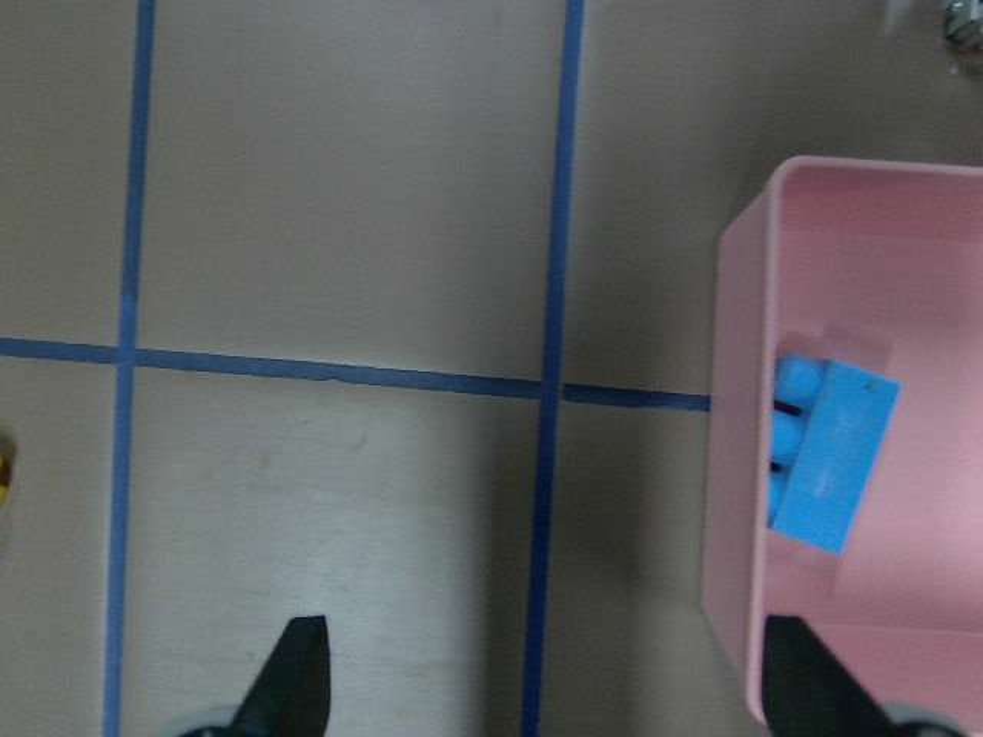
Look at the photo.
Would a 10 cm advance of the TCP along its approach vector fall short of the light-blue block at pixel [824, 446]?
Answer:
Yes
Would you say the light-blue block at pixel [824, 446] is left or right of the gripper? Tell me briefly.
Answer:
Compared with the jaws, the light-blue block at pixel [824, 446] is off to the right.
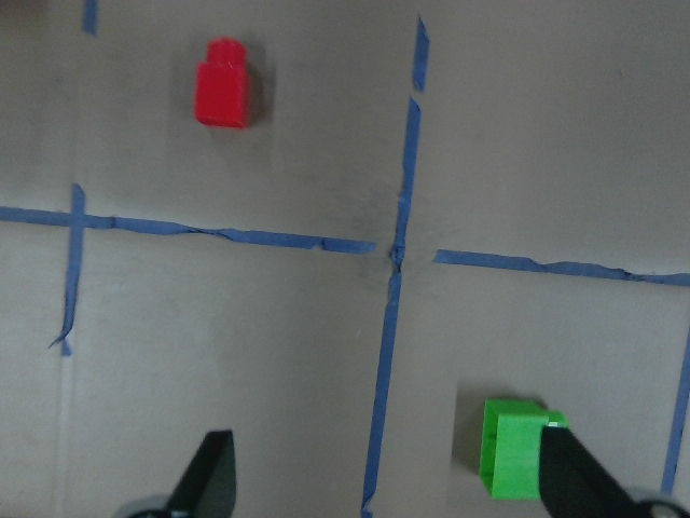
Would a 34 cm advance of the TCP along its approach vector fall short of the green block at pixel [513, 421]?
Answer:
No
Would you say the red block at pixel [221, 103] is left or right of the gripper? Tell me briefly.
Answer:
Compared with the jaws, the red block at pixel [221, 103] is off to the left.
